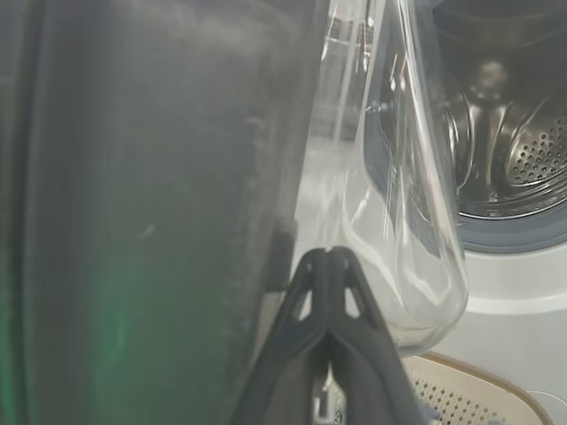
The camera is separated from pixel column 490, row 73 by 456 mm.
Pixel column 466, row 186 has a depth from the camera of 525 mm.
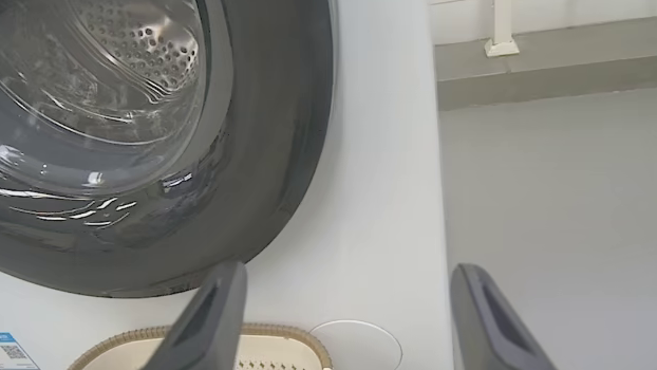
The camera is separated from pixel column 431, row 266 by 483 mm.
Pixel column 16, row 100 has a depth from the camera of 482 mm.
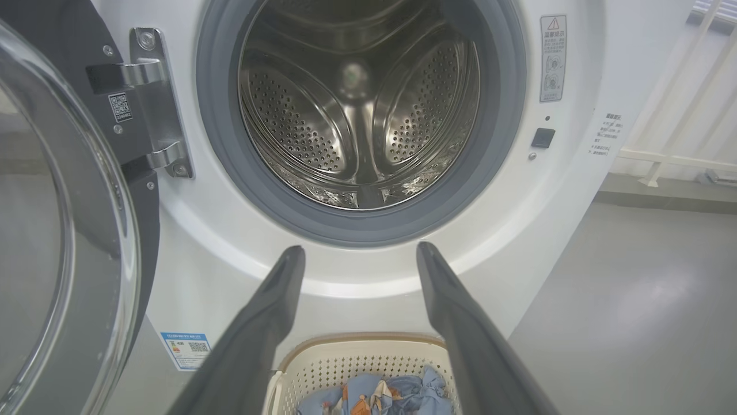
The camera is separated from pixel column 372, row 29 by 544 mm.
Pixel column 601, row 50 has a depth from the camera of 263 mm.
